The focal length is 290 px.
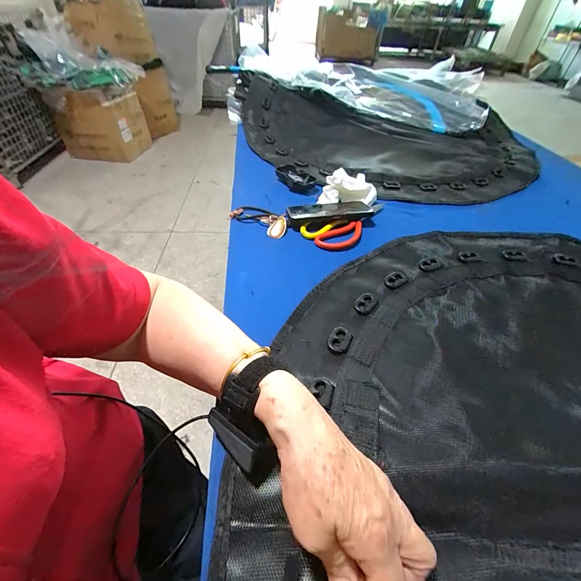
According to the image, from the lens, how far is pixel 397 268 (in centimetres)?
49.4

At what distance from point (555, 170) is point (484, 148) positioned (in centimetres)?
20.4

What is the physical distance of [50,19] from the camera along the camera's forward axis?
1900mm

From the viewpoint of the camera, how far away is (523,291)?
1.532 feet

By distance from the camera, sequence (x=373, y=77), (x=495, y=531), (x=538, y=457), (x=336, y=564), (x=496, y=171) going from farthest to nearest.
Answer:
(x=373, y=77) → (x=496, y=171) → (x=538, y=457) → (x=495, y=531) → (x=336, y=564)

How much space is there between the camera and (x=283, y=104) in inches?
38.02

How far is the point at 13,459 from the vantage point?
16.4 cm

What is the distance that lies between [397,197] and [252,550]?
669 millimetres

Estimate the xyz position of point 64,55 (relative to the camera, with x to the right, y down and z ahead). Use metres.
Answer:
(-1.422, -1.477, 1.868)

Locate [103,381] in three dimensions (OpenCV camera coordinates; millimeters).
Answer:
(-240, 117, 379)

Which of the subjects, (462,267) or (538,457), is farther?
(462,267)

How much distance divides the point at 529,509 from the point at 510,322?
0.795 feet

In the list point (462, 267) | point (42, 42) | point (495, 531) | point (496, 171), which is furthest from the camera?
point (42, 42)

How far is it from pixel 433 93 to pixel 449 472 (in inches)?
48.69

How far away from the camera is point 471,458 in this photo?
0.938 ft

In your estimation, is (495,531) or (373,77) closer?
(495,531)

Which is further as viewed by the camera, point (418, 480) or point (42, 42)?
point (42, 42)

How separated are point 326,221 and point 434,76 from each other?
1147 mm

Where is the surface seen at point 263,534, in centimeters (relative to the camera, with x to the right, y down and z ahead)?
(-2.3, 20.4, 24.5)

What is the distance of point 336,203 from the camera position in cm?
63.3

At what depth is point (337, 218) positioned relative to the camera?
56.9cm

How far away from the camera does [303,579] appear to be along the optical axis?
0.748 feet

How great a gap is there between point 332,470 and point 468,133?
3.759 ft
